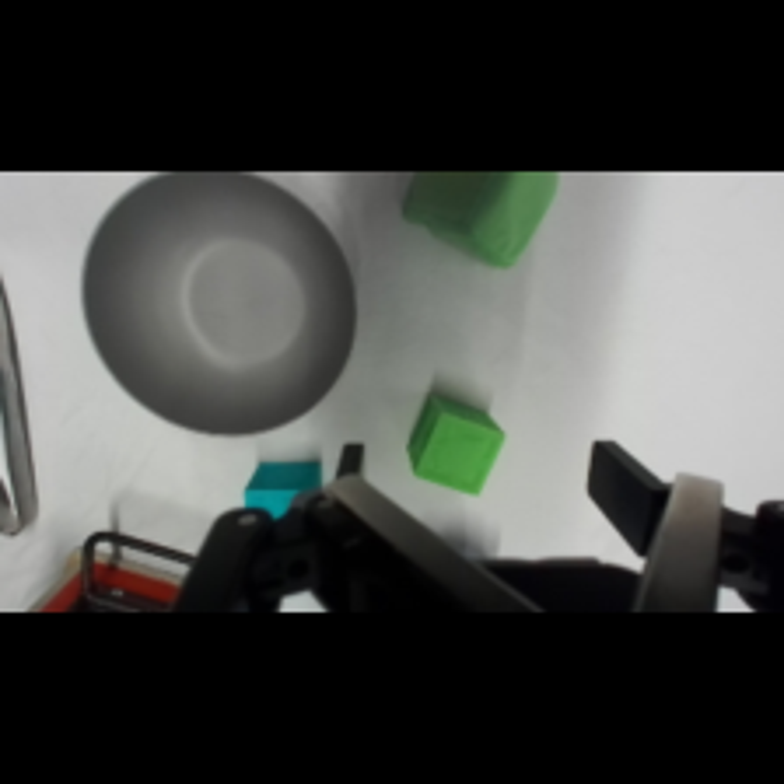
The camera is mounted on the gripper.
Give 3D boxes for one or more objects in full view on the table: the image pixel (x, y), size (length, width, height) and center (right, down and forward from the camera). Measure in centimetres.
green block: [453, 446], [6.3, 6.3, 5.0], [5.0, 3.9, 35.4] cm
gray bowl: [222, 302], [17.2, 17.0, 5.7], [-11.6, -6.1, 31.3] cm

